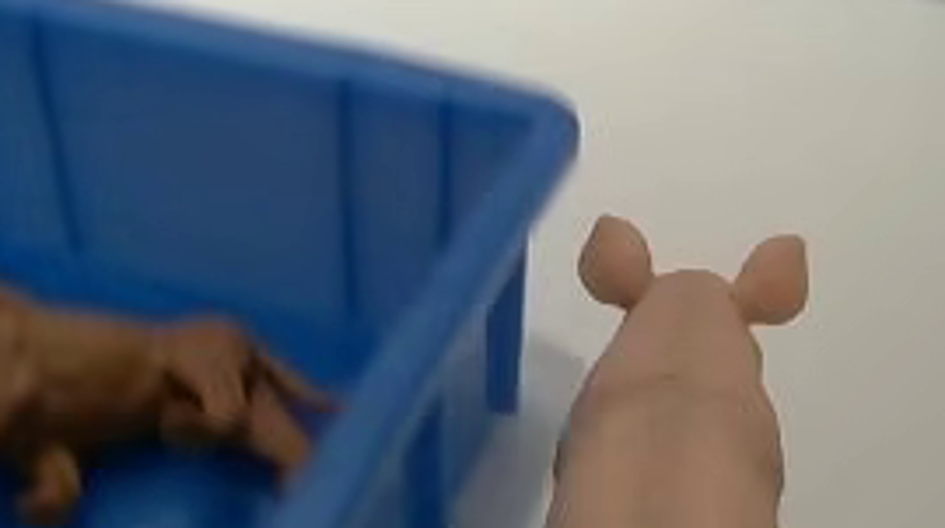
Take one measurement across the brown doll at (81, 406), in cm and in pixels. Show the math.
Physical span ≈ 4.3 cm
Opposite edges: (63, 517), (97, 313)
Span in the image = sqrt((97 - 63)^2 + (517 - 313)^2) = 207 px
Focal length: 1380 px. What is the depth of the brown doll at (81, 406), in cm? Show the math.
Distance from the camera = focal length * physical span / span in the image = 1380 * 4.3 / 207 = 28.7 cm
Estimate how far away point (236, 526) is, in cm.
28.9
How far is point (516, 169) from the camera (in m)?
0.276
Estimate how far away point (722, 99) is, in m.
0.447
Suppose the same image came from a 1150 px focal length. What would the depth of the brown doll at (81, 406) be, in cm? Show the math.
Distance from the camera = focal length * physical span / span in the image = 1150 * 4.3 / 207 = 23.9 cm
